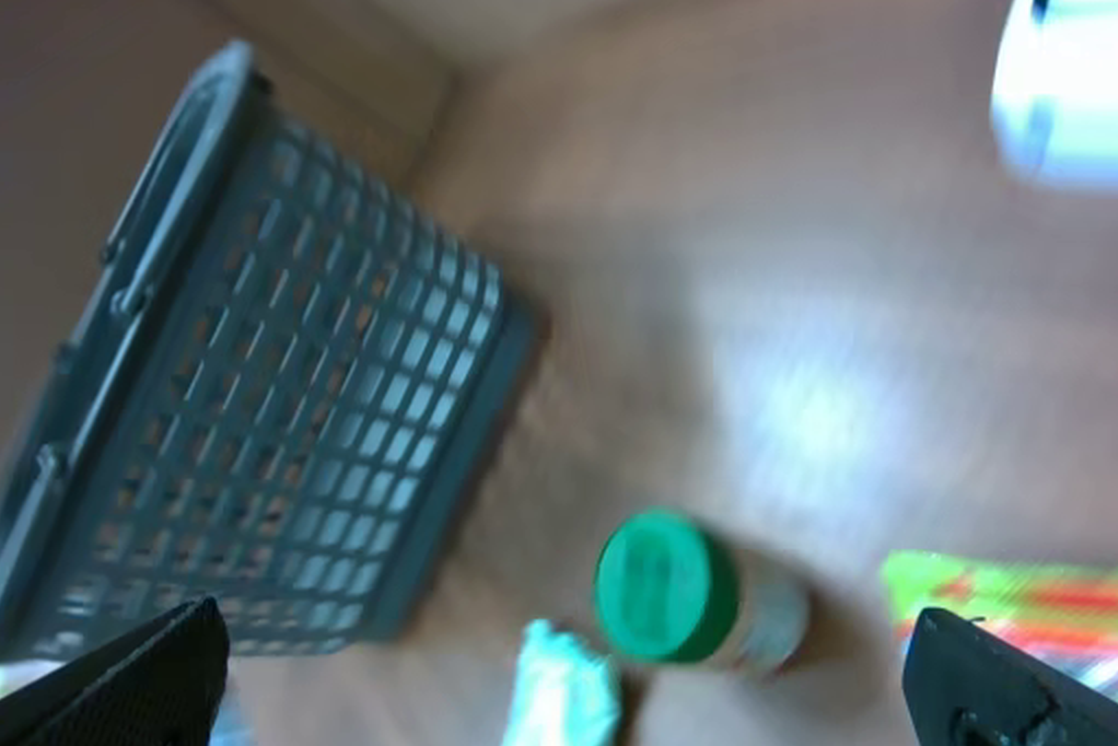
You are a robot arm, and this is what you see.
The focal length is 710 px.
Side to side, the width of the green-lidded jar is about 2 inches.
Judging from the image, the green-lidded jar is about 4 inches long.
